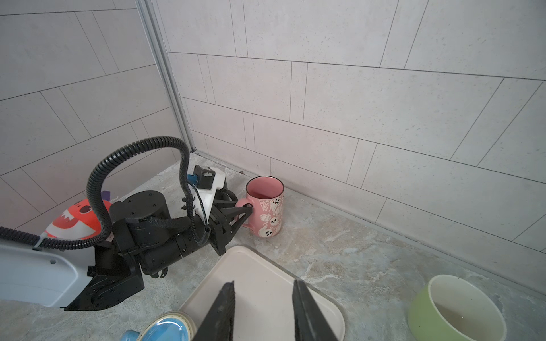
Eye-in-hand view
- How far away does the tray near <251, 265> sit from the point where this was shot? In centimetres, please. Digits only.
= 43.9
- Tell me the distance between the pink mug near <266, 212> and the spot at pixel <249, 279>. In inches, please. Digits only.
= 5.5
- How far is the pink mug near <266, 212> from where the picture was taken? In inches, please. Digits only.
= 16.4
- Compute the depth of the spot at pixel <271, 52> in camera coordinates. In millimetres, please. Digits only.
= 433
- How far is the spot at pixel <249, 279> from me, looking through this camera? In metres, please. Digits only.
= 0.415
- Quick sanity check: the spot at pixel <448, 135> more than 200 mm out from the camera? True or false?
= true
